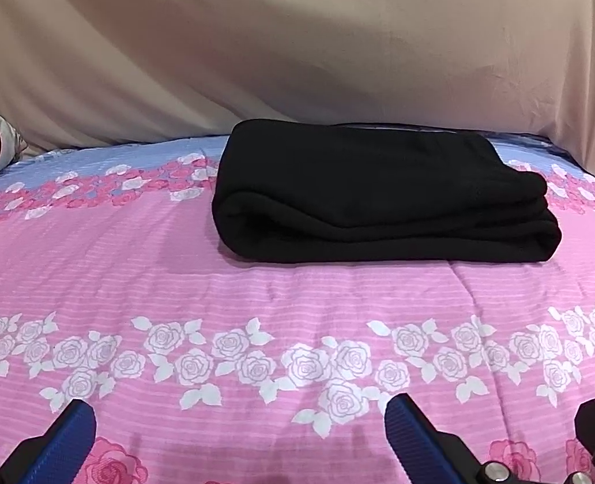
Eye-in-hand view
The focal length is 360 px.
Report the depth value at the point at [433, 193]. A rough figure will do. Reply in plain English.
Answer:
Roughly 26 centimetres.
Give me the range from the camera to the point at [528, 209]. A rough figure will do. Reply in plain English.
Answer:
About 26 centimetres.
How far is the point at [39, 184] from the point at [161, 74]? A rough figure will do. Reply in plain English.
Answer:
Somewhere around 25 centimetres.
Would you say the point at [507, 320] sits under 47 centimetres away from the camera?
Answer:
yep
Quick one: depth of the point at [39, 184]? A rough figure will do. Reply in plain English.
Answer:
43 centimetres, roughly.
